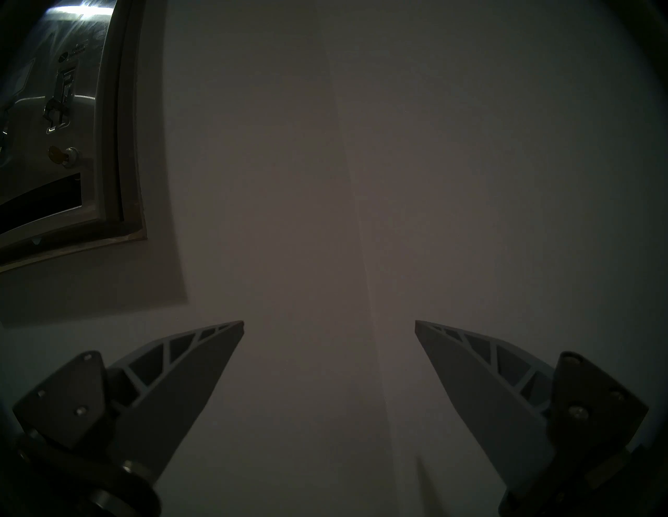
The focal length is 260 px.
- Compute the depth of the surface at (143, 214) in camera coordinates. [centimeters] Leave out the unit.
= 26.9
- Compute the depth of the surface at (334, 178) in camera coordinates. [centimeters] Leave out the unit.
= 31.6
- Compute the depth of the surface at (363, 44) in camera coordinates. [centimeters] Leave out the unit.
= 28.6
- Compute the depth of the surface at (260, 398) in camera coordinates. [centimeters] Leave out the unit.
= 29.8
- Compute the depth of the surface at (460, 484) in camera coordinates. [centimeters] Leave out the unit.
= 23.7
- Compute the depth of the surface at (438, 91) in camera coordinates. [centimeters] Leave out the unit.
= 25.9
